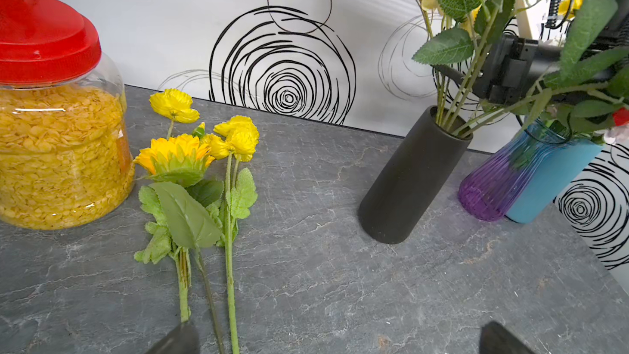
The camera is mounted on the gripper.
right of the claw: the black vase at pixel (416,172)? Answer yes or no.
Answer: yes
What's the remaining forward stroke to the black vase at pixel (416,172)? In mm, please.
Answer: about 280 millimeters
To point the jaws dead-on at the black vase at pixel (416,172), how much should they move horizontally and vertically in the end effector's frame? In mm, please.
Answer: right 102 millimeters; down 92 millimeters
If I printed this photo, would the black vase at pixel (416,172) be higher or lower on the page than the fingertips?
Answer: higher
